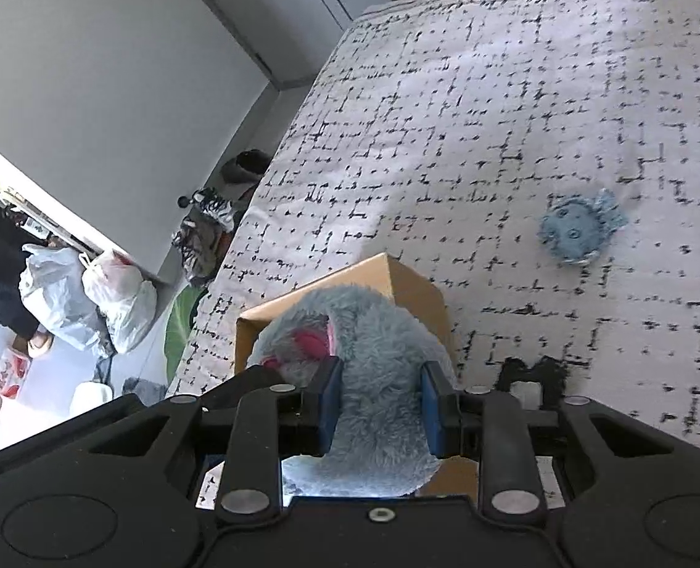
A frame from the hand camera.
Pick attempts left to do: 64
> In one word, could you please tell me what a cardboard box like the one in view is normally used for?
Storage
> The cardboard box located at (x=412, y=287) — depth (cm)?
31.8
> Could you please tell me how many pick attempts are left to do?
There are 64 pick attempts left to do.
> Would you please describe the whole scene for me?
A black gripper is over a surface covered in pale cloth with a dark broken-line pattern, with a fluffy grey-blue plush between its jaws and a cardboard box just behind it. A small blue plush lies on the cloth to the right. On the left, shoes and full plastic bags sit on the floor near a pale wall.
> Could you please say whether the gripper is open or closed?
Open, with jaws apart
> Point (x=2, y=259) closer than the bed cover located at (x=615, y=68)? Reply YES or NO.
NO
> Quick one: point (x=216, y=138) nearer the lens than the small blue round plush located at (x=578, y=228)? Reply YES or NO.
NO
